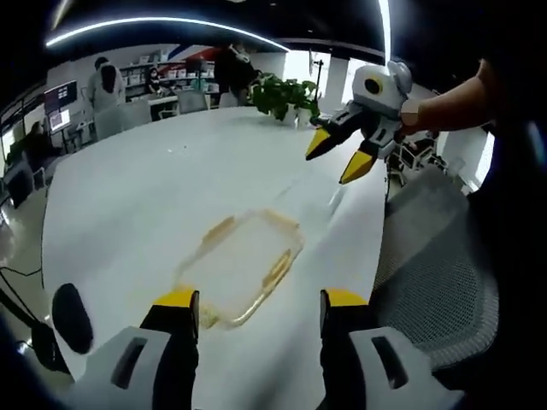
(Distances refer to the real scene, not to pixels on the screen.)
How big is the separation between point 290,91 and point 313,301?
0.884 m

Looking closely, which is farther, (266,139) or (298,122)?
(298,122)

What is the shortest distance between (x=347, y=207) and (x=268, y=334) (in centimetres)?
29.7

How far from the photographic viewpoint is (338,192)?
0.405m

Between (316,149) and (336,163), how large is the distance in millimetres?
364

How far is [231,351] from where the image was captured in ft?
0.441

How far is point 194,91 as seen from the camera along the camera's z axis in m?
2.126

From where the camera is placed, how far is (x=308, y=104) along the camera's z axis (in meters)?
0.804

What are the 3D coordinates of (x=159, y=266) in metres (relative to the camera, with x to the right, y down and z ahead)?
(-0.142, 0.078, 0.198)

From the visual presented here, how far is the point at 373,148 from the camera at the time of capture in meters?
0.188

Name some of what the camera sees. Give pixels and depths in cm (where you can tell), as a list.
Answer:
- clear plastic food container (244, 267)
- green potted plant (285, 95): 74.1 cm

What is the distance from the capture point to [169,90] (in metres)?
3.794

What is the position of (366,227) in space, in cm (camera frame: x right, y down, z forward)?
(19.2, 4.1, 31.4)

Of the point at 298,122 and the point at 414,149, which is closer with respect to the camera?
the point at 298,122

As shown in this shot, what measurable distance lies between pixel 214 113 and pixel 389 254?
1183mm

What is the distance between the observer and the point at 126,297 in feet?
0.489

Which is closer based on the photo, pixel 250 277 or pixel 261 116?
pixel 250 277

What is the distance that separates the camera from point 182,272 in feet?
0.655
